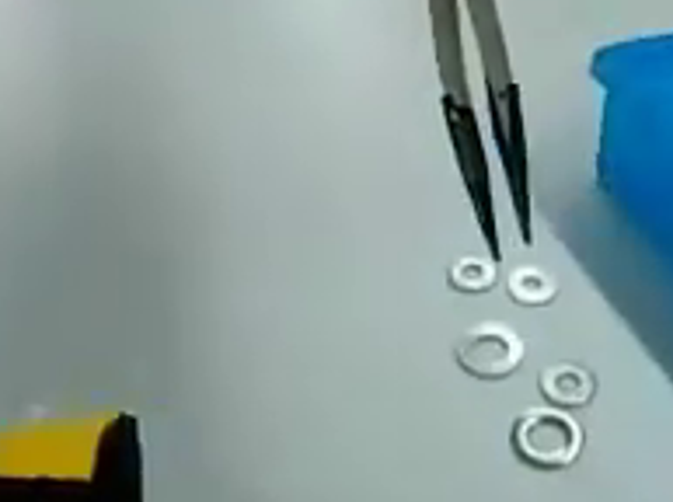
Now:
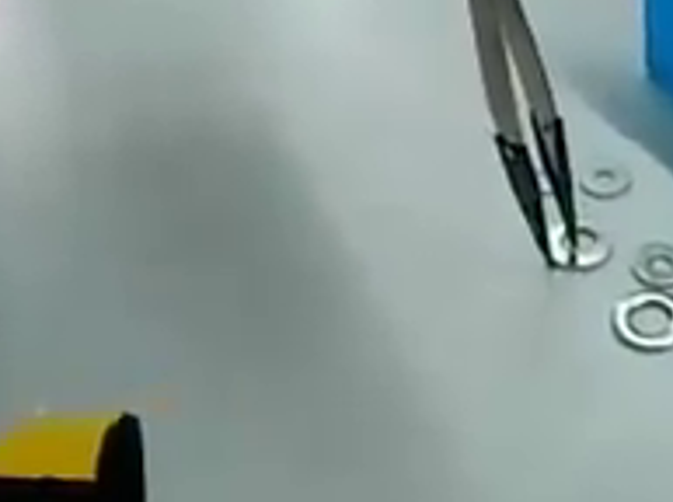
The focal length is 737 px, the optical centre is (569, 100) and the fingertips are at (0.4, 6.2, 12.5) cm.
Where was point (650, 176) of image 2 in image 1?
[576, 289]
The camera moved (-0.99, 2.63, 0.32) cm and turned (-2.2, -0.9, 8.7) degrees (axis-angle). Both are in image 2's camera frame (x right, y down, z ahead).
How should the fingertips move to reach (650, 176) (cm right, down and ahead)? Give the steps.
Same point in image 1: (576, 289)
Lens distortion: small
Without the rotation = (576, 289) rotated by (2.2, 0.9, -8.7) degrees = (614, 255)
Parallax in y = 255 − 176 = 79 px
Pixels from centre = 255 − 100 = 155 px
Depth = (focal length × move down − pixels from centre × move ahead) / parallax = (737 × 2.63 − 155 × 0.32) / 79 = (1938.31 − 49.6) / 79 = 1888.71 / 79 = 23.9 cm
Right of the camera = (x − centre x) × depth / focal length = (650 − 569) × 23.9 / 737 = 2.6 cm
Down from the camera = (y − centre y) × depth / focal length = (176 − 100) × 23.9 / 737 = 2.5 cm
From the fingertips = (right, down, depth) − fingertips = (2.6, 2.5, 23.9) − (0.4, 6.2, 12.5) = (2.2, -3.7, 11.4) cm
Between the fingers? no
